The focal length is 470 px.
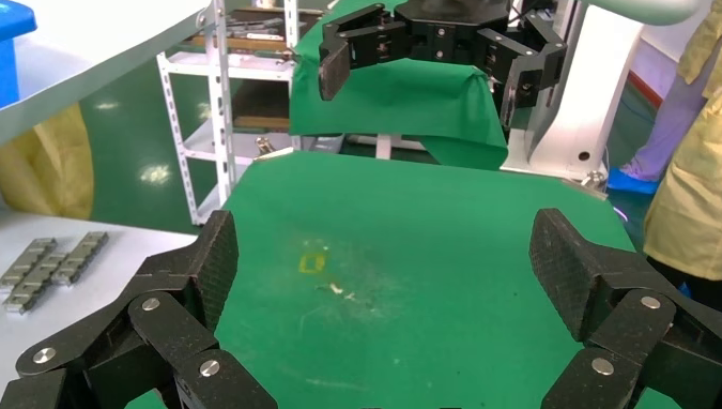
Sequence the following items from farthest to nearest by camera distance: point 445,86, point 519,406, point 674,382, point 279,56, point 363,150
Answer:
point 363,150 → point 279,56 → point 445,86 → point 519,406 → point 674,382

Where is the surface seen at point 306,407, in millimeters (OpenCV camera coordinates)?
(-50, 183, 423)

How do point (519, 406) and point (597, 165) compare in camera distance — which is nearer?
point (519, 406)

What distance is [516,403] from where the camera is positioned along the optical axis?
0.443 m

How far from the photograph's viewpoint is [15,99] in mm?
308

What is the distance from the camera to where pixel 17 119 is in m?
0.295

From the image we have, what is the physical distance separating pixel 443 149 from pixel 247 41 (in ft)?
2.348

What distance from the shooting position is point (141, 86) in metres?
2.759

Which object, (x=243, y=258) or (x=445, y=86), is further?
(x=445, y=86)

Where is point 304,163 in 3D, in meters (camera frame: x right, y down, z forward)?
(-0.095, -0.069, 0.774)

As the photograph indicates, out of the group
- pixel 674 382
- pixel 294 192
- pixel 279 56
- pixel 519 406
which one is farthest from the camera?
pixel 279 56

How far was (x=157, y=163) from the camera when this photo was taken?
2086 millimetres

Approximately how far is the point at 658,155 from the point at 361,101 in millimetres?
1407

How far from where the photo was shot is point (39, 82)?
347mm

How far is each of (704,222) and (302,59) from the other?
1.185 metres

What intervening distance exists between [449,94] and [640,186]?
1303 millimetres

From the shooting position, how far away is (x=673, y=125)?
1889 millimetres

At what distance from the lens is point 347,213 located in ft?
2.191

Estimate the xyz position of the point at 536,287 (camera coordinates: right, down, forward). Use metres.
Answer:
(0.213, 0.101, 0.573)

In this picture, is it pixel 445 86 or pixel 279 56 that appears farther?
pixel 279 56

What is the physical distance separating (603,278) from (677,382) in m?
0.026

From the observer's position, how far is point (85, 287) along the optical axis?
0.650 meters

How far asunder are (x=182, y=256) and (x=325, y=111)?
130.1 centimetres
